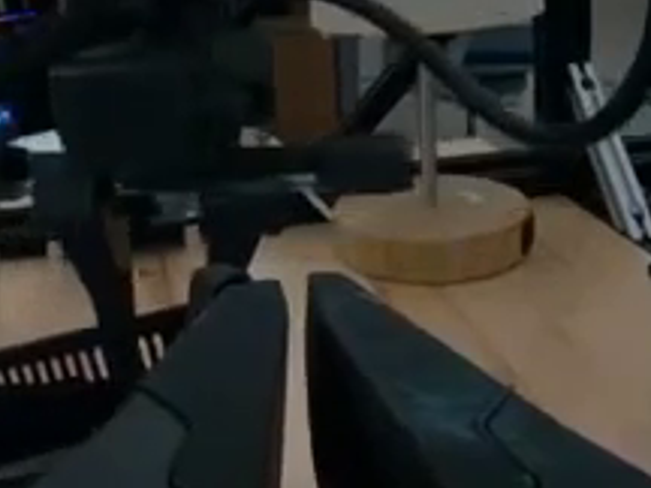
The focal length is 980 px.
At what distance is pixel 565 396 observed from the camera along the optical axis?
0.555m

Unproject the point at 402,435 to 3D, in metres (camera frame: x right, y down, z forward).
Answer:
(0.005, 0.014, 0.074)

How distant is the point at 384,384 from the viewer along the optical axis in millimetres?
80

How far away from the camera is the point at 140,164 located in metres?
0.320

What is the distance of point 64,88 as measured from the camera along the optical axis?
0.309 meters

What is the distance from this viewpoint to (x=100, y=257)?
35.8 cm

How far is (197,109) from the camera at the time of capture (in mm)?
314

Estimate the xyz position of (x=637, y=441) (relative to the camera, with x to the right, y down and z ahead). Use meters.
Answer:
(0.152, 0.097, 0.513)

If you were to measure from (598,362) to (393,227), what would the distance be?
0.184 meters

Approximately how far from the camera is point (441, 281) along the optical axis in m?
0.704

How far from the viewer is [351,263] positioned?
0.735 meters

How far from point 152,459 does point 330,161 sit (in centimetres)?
29.1

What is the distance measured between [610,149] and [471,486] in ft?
2.561

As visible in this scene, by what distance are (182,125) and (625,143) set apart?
64.8 cm

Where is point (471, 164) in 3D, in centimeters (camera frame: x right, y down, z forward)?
(12.8, -7.3, 89.4)

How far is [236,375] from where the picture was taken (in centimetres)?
7.9

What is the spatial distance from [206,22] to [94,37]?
41 millimetres

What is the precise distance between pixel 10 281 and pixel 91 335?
288 mm
